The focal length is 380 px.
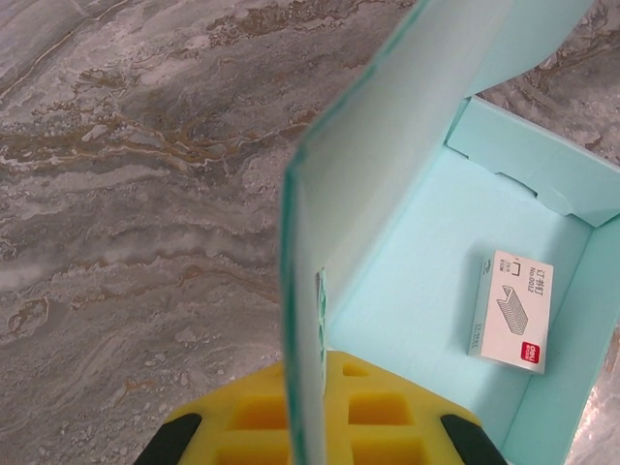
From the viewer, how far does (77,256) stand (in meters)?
0.211

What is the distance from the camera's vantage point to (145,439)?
7.09 inches

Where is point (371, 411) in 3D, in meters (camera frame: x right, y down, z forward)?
(0.011, 0.033, 0.071)

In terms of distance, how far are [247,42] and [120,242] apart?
16.1cm

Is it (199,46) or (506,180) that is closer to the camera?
(506,180)

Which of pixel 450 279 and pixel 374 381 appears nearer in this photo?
pixel 374 381

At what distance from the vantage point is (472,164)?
229mm

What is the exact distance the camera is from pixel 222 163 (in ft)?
0.760

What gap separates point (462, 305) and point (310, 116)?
146 millimetres

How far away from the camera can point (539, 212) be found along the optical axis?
22.0cm

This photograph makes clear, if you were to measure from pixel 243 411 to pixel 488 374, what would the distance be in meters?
0.163

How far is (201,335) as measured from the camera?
19.7 centimetres

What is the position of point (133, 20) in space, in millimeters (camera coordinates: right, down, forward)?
(-131, -153, 270)

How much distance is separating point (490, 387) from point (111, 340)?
0.194 metres

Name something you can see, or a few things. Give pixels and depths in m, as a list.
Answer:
- little white box (513, 312): 0.185 m

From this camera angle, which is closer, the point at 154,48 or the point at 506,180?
the point at 506,180

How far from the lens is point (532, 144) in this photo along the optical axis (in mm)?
198

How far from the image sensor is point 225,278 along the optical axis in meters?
0.207
